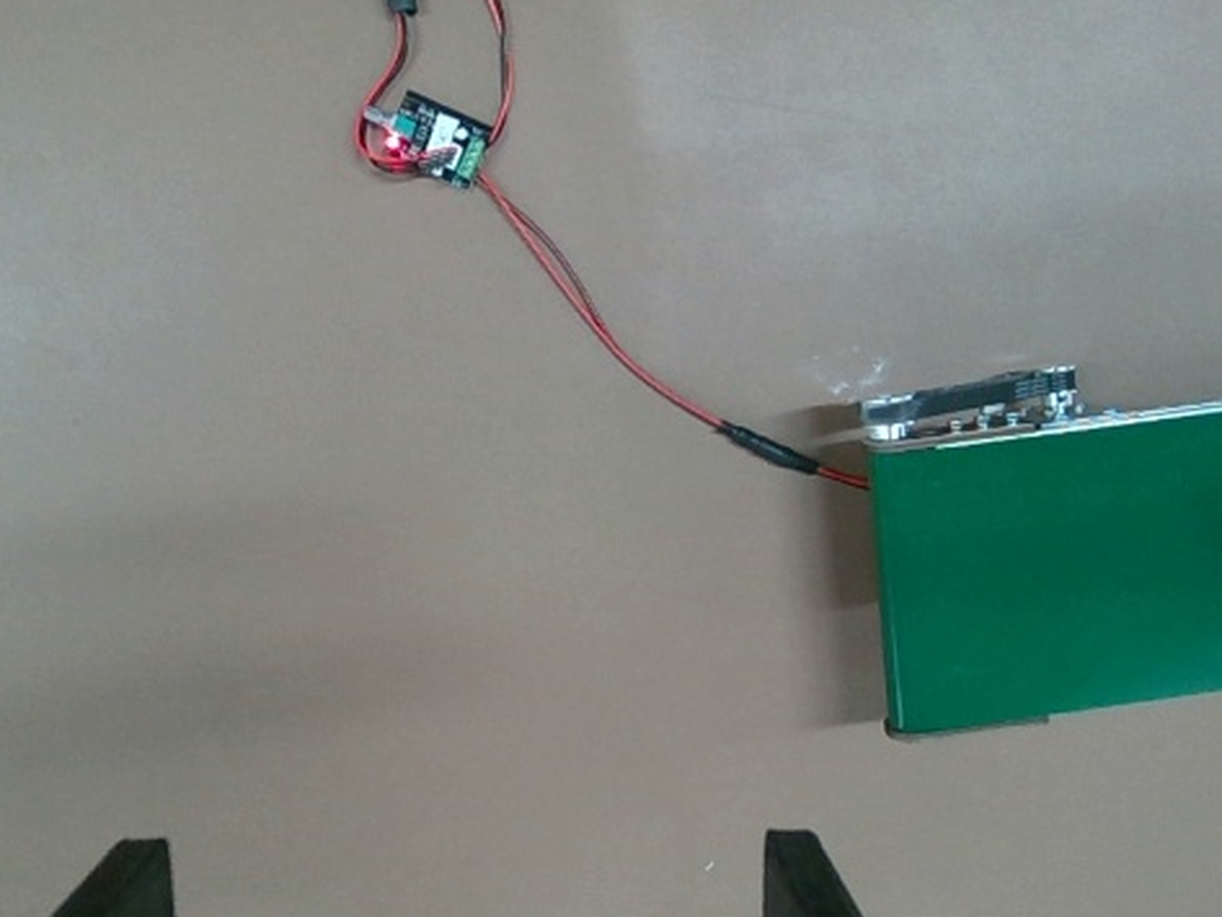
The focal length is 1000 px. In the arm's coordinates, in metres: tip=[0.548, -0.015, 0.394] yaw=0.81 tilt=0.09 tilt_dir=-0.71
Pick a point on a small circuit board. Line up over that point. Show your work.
Small circuit board: at (435, 130)
Where the gripper would land: (515, 462)
Offset right in the picture: about -0.037 m
Offset up in the picture: about 0.178 m
Picture right, in the arm's axes = (cos(yaw), sin(yaw)) = (cos(0.81), sin(0.81)) = (0.689, 0.724)
Picture up, in the arm's axes = (-sin(yaw), cos(yaw)) = (-0.724, 0.689)
Move = offset right * picture right + offset up * picture up = -0.037 * (0.689, 0.724) + 0.178 * (-0.724, 0.689) = (-0.154, 0.096) m
New position = tip + move = (0.548, -0.015) + (-0.154, 0.096) = (0.394, 0.081) m
Length of the move = sqrt((-0.154)^2 + 0.096^2) = 0.181 m
Lined up before the move (within 0.02 m)? 0.181 >= 0.02, so no
